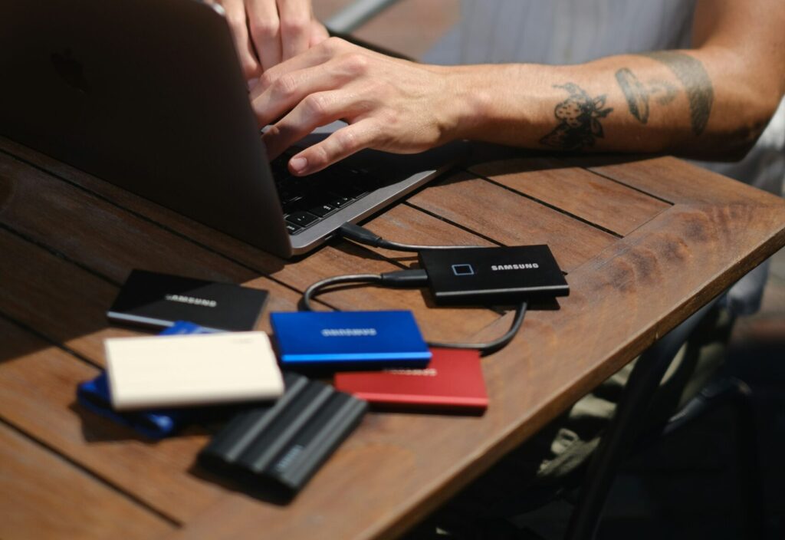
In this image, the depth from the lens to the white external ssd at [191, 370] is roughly 703 millimeters.
